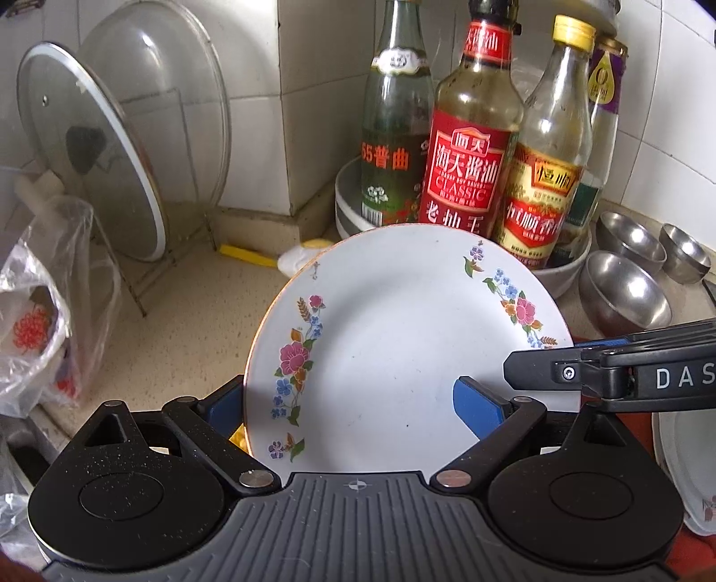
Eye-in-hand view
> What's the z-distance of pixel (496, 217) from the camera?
10.1in
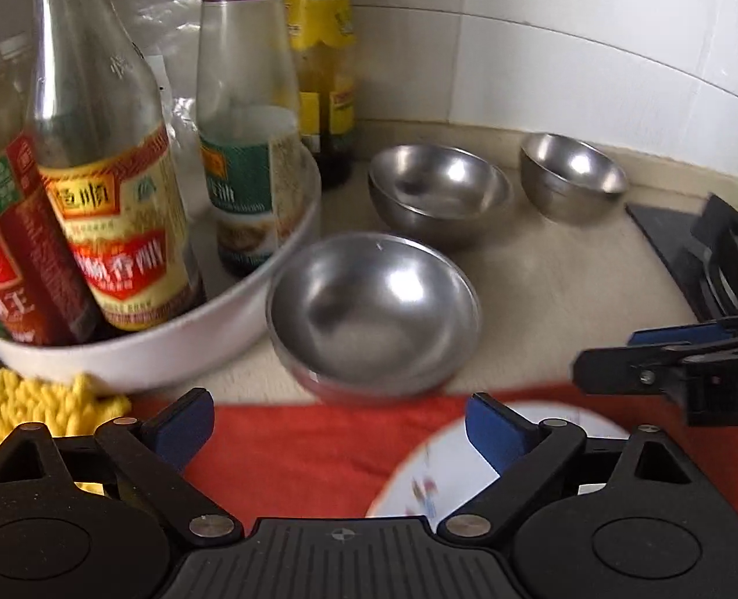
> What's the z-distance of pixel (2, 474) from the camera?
2.4in
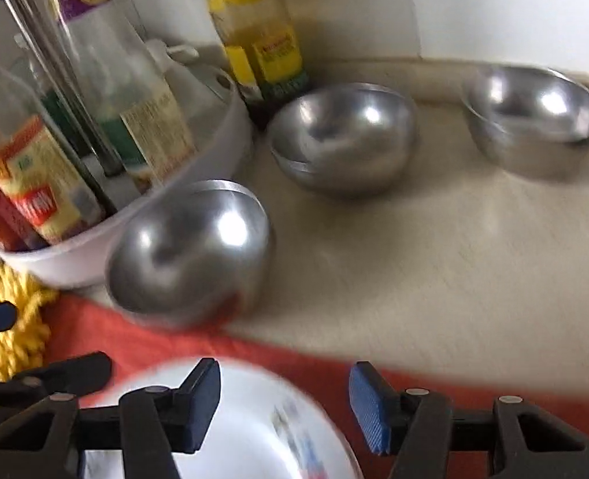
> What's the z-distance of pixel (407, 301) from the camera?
10.2in
